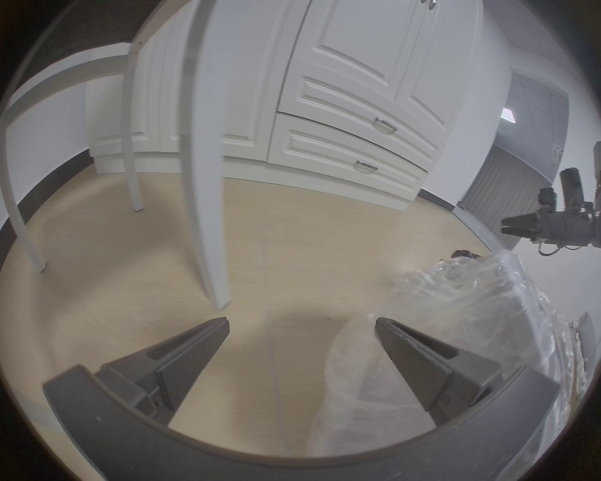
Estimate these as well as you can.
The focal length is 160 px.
- Could you estimate how far the surface at x=277, y=384 is from the camera? Report lengths in mm.
= 170
- Could you estimate how far the surface at x=200, y=318 is from the camera? Report lengths in mm.
= 207
- Could you estimate how far the surface at x=366, y=275 is from the camera? Report lengths in mm.
= 371
- Could you estimate how far the surface at x=396, y=122 is from the camera? Report lengths in mm.
= 485
